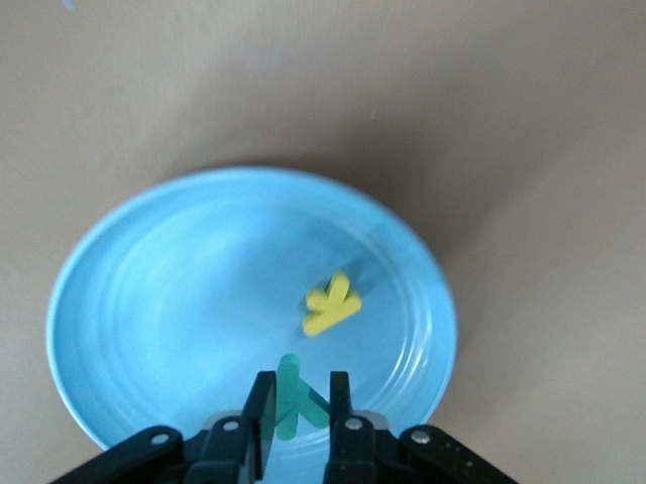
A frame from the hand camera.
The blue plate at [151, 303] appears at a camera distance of 195 mm.
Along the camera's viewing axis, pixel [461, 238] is 205 mm out.
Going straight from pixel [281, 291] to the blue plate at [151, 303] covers 65 mm.
